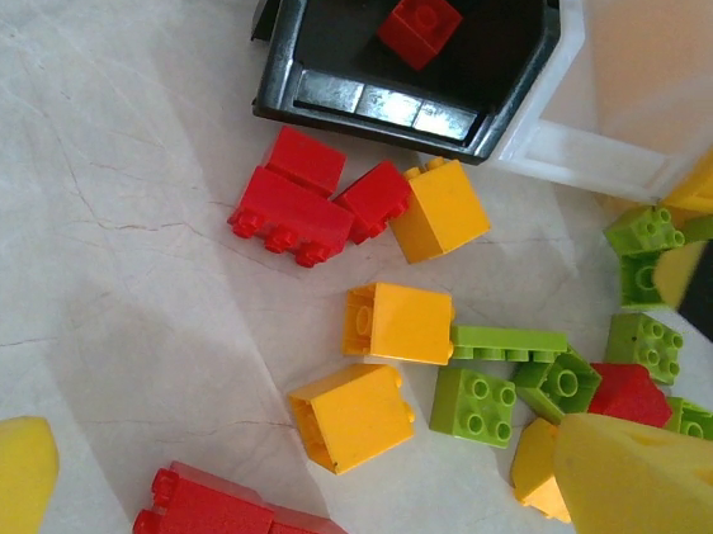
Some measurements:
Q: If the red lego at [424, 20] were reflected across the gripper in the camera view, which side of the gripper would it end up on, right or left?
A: left
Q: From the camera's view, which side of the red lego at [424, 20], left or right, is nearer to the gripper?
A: left
